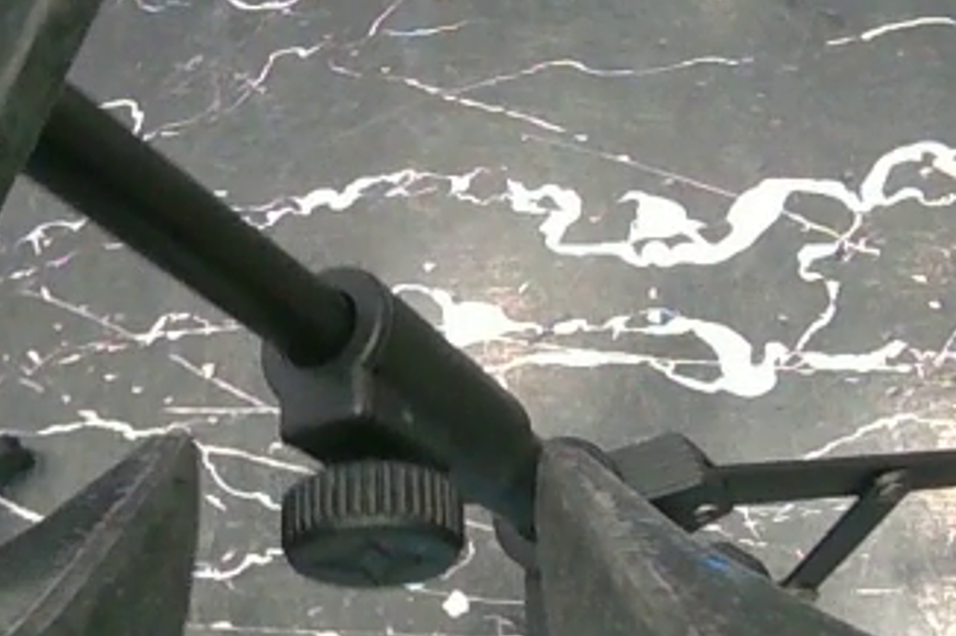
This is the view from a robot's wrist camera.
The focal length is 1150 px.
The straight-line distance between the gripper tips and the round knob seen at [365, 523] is 1.3 centimetres.
